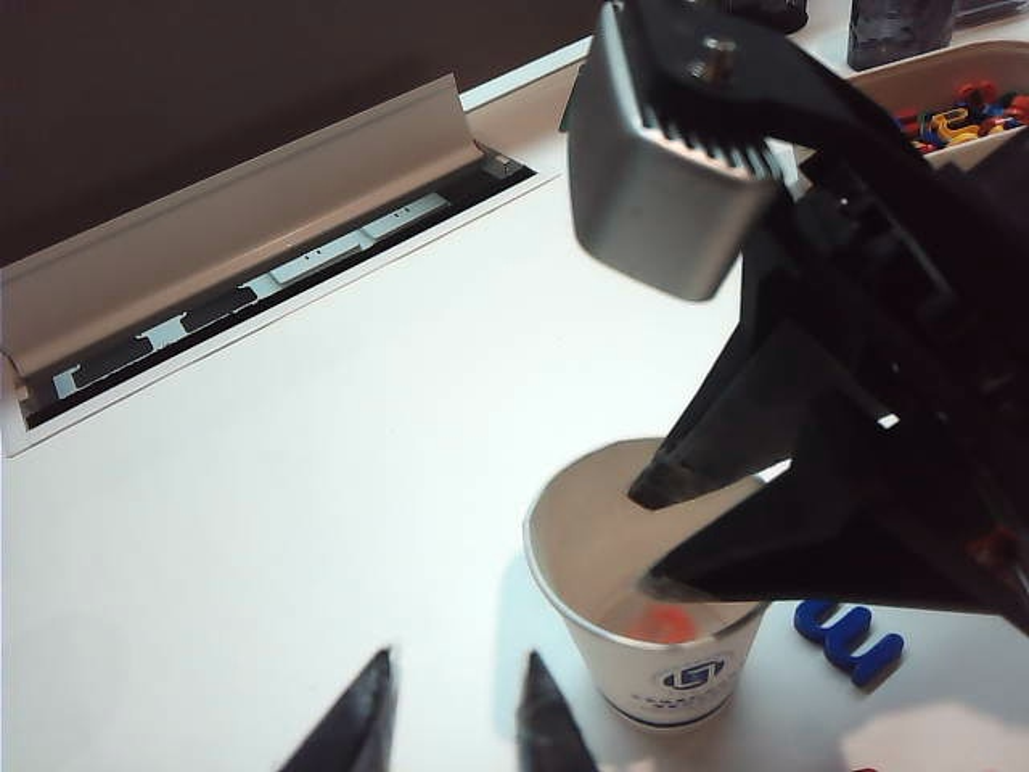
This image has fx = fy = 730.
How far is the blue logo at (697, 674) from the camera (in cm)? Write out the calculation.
Physical size ≈ 1.7 cm
Opposite edges: (663, 684), (721, 669)
Apparent size = √((721 − 663)² + (684 − 669)²) = 60 px
Depth = focal length × physical size / apparent size = 730 × 1.7 / 60 = 20.7 cm
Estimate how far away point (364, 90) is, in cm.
56.9
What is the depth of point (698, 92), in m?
0.11
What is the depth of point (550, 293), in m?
0.44
